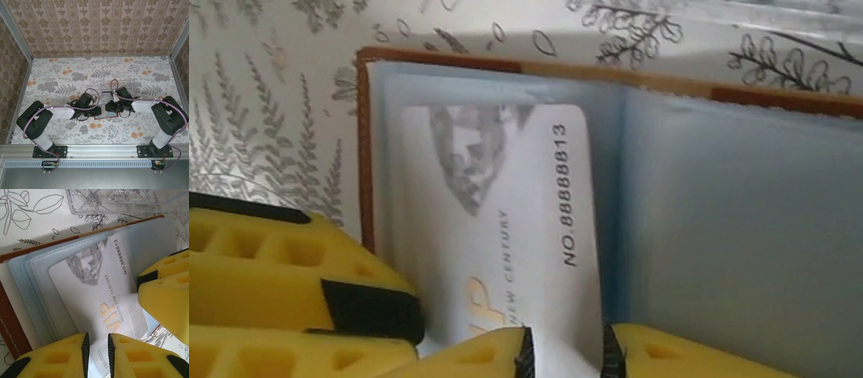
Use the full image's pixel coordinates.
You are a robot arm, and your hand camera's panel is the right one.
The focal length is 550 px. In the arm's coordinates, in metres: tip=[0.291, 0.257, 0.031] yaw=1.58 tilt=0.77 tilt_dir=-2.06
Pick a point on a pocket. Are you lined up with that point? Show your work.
Pocket: at (786, 240)
Going straight down, the gripper lands at: (591, 338)
Gap right in the image: about 0.030 m
Gap up in the image: about 0.021 m
Image right, in the arm's axes = (cos(yaw), sin(yaw)) = (cos(1.58), sin(1.58)) = (-0.009, 1.000)
Image up, in the arm's axes = (-sin(yaw), cos(yaw)) = (-1.000, -0.009)
Move = gap right * image right + gap up * image up = 0.030 * (-0.009, 1.000) + 0.021 * (-1.000, -0.009) = (-0.021, 0.030) m
Target = tip + move = (0.291, 0.257) + (-0.021, 0.030) = (0.270, 0.287) m
Distance to move = sqrt((-0.021)^2 + 0.030^2) = 0.037 m
Lined up (within 0.02 m)? 0.037 >= 0.02, so no
